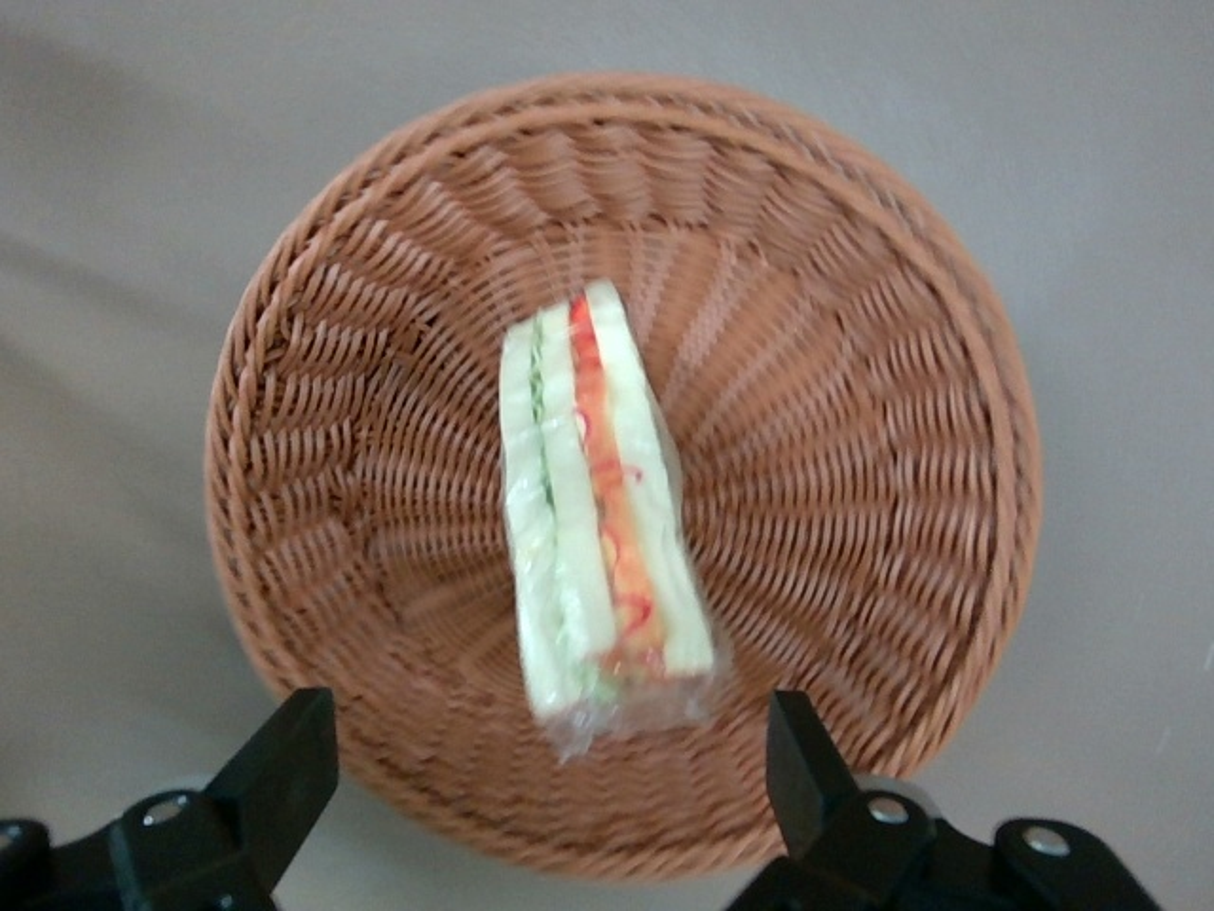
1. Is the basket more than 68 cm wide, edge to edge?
no
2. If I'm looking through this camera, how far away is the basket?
approximately 28.9 cm
